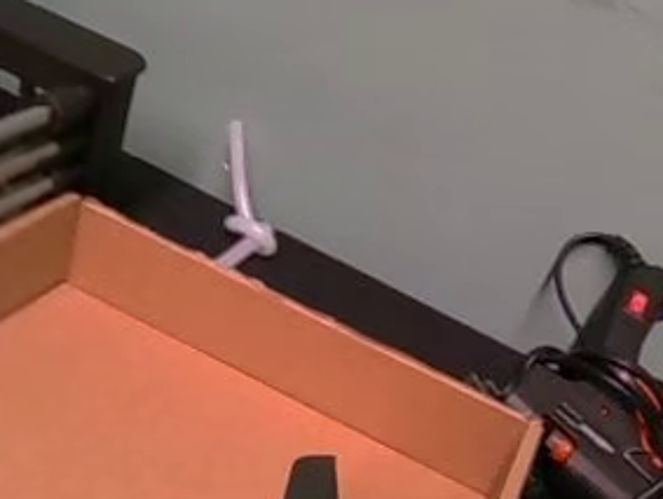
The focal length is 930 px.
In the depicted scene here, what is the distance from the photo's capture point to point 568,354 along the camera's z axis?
359mm

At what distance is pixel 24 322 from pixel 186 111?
152mm

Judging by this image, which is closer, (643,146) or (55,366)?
(55,366)

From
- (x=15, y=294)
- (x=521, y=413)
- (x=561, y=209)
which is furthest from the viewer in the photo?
(x=561, y=209)

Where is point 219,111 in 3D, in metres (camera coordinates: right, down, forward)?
(-0.054, -0.068, 0.467)

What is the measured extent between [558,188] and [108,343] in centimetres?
19.6

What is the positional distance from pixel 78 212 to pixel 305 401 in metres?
0.11

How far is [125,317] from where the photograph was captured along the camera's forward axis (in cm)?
38.2

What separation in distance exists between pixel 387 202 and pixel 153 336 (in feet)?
0.42

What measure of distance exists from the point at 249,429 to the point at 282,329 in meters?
0.04

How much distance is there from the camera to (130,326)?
37.8cm

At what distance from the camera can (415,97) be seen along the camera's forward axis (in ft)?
1.37

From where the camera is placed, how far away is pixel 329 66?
1.413 ft

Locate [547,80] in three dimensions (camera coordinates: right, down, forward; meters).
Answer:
(0.093, -0.073, 0.387)

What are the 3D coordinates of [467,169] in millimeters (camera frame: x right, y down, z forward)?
(63, -37, 419)

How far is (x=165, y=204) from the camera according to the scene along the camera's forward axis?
46.2cm

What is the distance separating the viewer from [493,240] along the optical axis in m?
0.43

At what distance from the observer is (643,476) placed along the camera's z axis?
12.91 inches

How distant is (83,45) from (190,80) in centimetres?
9.7

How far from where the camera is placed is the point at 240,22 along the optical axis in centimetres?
44.3

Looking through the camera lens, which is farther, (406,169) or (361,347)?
(406,169)

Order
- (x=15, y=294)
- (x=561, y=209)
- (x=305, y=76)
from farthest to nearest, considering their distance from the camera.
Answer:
(x=305, y=76)
(x=561, y=209)
(x=15, y=294)
